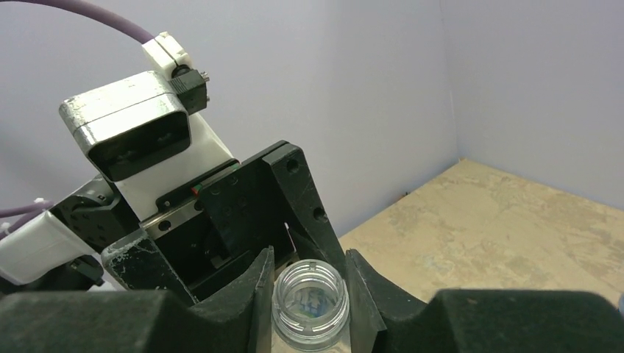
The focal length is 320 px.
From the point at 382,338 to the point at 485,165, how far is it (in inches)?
36.57

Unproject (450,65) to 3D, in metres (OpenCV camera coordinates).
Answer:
(0.345, -0.298, 0.822)

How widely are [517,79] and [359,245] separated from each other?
0.51m

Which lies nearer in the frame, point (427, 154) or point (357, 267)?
point (357, 267)

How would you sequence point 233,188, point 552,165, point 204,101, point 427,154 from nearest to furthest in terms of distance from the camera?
point 204,101
point 233,188
point 552,165
point 427,154

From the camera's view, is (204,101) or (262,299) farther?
(204,101)

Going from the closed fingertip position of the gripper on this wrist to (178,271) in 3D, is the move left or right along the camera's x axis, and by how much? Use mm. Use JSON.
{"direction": "left", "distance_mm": 76}

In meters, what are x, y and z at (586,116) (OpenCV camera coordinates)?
(0.509, -0.121, 0.598)

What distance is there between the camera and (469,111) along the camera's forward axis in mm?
843

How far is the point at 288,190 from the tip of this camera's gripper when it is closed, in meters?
0.05

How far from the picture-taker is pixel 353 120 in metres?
0.77

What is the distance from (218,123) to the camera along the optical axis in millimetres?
650

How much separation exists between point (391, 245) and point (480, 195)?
261 mm

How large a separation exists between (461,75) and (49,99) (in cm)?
86.9

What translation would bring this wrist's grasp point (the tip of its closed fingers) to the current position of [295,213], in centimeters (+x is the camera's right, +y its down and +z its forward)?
(-1.0, -1.7, 3.5)

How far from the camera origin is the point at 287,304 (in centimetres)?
12.3

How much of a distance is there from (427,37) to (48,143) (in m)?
0.82

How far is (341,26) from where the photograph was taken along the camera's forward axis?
0.68 meters

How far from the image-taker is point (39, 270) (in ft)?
1.16

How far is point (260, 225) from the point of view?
195 millimetres

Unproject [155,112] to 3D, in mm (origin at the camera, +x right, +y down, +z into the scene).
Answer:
(-66, -28, 130)

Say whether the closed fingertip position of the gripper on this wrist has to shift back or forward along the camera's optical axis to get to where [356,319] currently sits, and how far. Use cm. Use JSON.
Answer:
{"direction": "back", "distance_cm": 4.8}

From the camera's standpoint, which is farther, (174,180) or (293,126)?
(293,126)

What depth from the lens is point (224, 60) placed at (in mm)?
615

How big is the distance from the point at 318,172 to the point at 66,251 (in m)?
0.54

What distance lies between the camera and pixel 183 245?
0.18m

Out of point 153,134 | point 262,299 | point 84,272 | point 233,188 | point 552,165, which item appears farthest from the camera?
point 552,165
